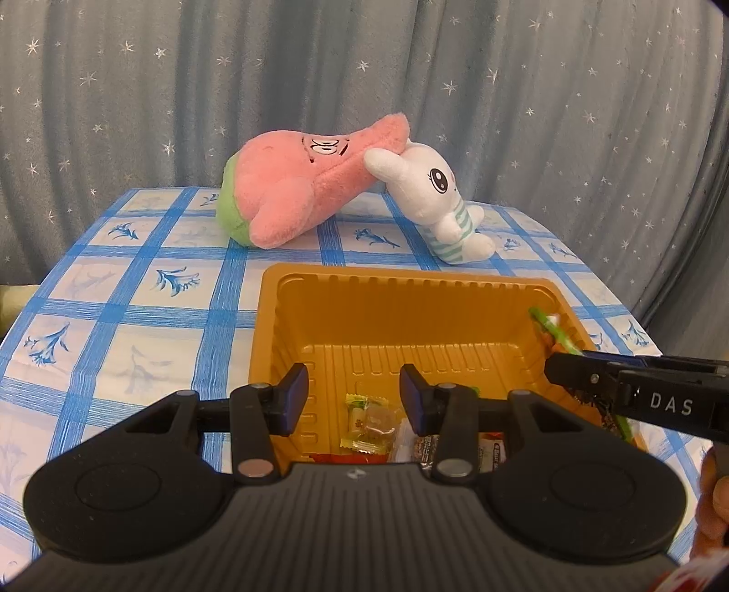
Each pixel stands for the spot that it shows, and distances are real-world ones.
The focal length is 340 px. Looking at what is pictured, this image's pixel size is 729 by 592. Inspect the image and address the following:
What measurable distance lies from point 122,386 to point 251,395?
0.677ft

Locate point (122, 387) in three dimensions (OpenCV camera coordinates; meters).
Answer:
(-0.186, 0.079, 0.217)

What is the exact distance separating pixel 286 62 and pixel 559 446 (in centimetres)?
65.1

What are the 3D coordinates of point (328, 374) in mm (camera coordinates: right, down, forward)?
(-22, 68, 265)

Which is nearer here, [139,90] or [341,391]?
[341,391]

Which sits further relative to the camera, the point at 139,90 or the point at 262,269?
the point at 139,90

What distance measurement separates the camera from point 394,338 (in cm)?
29.4

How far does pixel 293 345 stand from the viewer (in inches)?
10.27

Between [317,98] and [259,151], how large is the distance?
279 millimetres

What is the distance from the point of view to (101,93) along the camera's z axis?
0.405 metres

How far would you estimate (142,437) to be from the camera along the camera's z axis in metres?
0.061

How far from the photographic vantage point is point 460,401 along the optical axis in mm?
89

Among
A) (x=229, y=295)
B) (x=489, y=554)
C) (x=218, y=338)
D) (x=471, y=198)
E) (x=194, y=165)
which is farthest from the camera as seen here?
(x=471, y=198)

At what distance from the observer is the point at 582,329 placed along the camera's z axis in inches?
9.93

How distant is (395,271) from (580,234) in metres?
0.897

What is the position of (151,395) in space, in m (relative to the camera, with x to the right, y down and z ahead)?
(-0.158, 0.083, 0.220)

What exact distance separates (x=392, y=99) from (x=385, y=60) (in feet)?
0.229

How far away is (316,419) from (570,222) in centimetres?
81.1

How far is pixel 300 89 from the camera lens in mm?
555

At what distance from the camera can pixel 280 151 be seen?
34.6 centimetres

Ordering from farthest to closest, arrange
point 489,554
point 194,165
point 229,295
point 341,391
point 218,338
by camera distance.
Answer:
point 194,165 → point 229,295 → point 218,338 → point 341,391 → point 489,554

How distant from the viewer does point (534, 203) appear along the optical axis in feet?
2.383

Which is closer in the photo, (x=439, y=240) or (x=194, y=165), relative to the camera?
(x=439, y=240)
